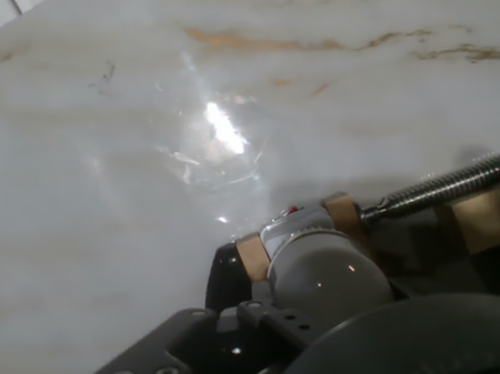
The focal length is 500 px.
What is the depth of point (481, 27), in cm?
30.7
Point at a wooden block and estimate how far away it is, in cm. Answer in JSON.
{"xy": [475, 219], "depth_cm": 27.8}
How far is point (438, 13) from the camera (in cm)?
30.8
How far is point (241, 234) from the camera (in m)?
0.310
